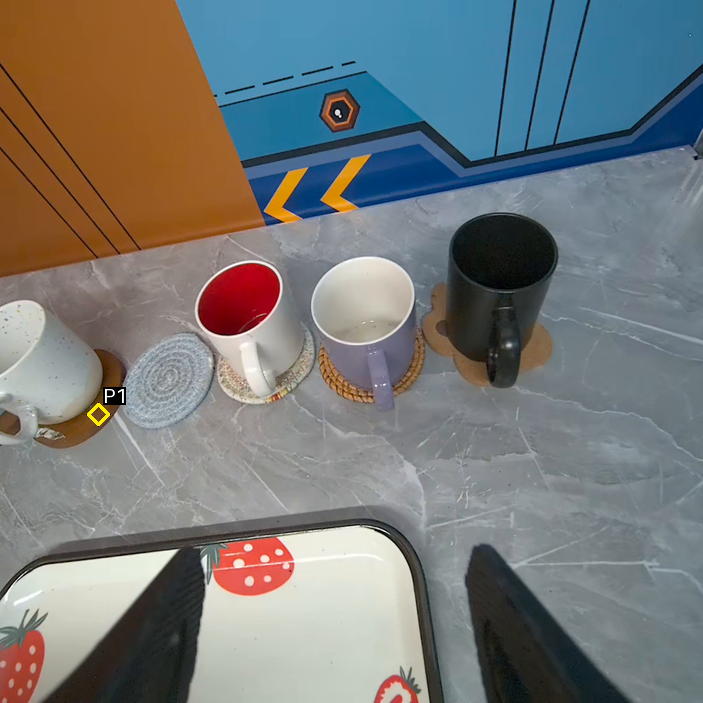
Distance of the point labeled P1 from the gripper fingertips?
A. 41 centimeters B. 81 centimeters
A. 41 centimeters
